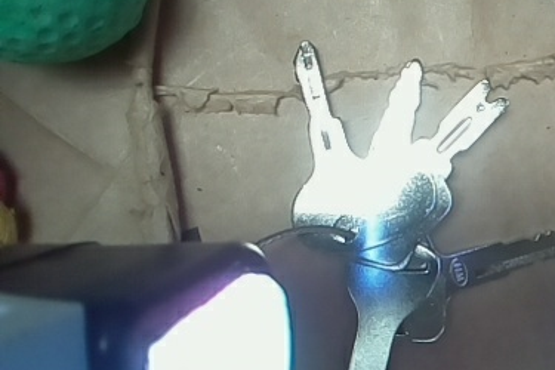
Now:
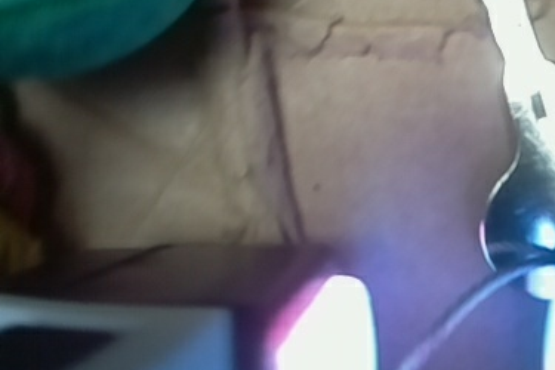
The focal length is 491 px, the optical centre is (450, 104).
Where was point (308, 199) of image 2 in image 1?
[194, 197]
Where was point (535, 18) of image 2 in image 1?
[331, 90]
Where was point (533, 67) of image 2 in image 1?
[325, 121]
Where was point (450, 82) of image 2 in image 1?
[282, 127]
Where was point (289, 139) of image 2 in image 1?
[183, 161]
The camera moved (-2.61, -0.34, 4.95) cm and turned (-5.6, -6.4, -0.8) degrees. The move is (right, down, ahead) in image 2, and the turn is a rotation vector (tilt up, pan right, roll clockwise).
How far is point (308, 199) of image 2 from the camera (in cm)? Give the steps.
In image 1: (194, 197)
Lens distortion: too large to triangulate
Depth ≈ 6.4 cm
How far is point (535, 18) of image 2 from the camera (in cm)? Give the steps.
In image 1: (331, 90)
Lens distortion: small
Without the rotation = (331, 90) rotated by (5.6, 6.4, 0.8) degrees = (388, 41)
Disparity in x = 388 − 535 = -147 px
Pixels from centre = 388 − 450 = -62 px
Depth = (focal length × move right − pixels from centre × move ahead) / disparity = (491 × (-2.61) − (-62) × 4.95) / (-147) = (-1281.51 − (-306.9)) / (-147) = -974.61 / (-147) = 6.6 cm
